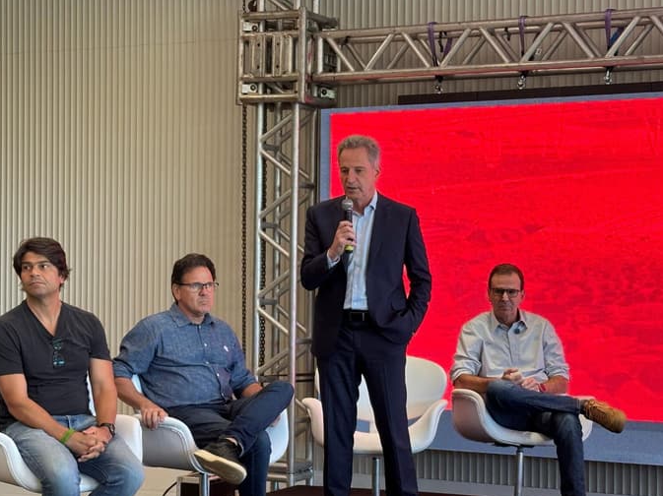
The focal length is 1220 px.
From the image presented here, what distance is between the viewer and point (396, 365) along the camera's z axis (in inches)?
181

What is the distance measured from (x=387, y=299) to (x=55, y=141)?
11.9ft

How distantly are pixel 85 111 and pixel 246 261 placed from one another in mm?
1442

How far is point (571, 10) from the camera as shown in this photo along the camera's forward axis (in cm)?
651

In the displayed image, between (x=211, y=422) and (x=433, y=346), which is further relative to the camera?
(x=433, y=346)

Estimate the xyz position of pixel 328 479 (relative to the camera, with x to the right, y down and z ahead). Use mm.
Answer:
(-11, 882, 4628)

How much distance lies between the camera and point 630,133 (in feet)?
20.0

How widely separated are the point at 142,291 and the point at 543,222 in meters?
2.52

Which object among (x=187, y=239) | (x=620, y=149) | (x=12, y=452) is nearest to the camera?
(x=12, y=452)

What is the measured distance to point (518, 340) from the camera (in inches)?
218

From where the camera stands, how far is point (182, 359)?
15.8 ft

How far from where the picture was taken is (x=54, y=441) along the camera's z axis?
165 inches

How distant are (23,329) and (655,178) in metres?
3.26

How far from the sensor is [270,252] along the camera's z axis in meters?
6.88

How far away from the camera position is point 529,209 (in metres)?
6.27

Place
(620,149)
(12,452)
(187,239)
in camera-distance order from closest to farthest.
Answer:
(12,452), (620,149), (187,239)

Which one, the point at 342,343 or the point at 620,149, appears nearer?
the point at 342,343

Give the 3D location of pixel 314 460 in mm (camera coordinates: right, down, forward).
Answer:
(-95, 1207, 6922)

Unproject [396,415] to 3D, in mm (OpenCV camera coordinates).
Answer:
(245, 634, 4606)

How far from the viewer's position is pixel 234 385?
4.96m

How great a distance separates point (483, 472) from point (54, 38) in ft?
12.2

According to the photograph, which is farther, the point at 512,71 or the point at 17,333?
the point at 512,71

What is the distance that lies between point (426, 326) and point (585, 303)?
838 millimetres
